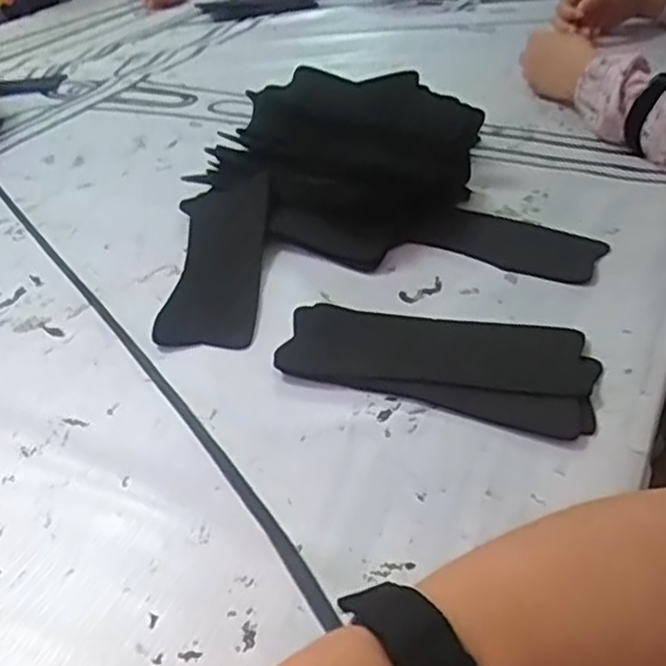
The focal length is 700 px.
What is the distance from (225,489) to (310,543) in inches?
2.38

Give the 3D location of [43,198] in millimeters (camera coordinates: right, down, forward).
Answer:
(-288, -134, 699)

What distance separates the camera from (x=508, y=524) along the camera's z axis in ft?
1.174

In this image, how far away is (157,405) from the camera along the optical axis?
0.443 m

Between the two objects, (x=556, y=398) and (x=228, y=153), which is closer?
(x=556, y=398)

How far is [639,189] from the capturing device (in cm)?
63.7

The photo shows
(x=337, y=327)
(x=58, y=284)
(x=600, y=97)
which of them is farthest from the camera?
(x=600, y=97)

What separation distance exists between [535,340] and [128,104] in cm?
67.1

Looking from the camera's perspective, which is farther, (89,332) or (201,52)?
(201,52)

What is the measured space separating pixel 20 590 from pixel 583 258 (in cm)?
44.1

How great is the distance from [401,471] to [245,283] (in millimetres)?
225

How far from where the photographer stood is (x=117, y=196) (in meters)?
0.689

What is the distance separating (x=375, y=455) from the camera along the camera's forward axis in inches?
15.67

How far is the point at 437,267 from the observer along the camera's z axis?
0.546 metres

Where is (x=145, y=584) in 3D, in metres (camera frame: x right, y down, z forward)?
(-0.091, 0.122, 0.340)

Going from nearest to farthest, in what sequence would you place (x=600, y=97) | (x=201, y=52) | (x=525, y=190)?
(x=525, y=190)
(x=600, y=97)
(x=201, y=52)

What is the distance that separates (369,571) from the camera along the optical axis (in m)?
0.337

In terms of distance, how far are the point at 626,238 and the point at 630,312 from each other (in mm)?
105

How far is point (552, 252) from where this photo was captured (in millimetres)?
556

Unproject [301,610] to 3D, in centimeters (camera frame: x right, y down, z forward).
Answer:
(-1.4, 12.9, 32.5)

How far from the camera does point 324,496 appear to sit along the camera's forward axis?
0.376 meters

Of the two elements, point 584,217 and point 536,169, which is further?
point 536,169

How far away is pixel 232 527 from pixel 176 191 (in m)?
0.385
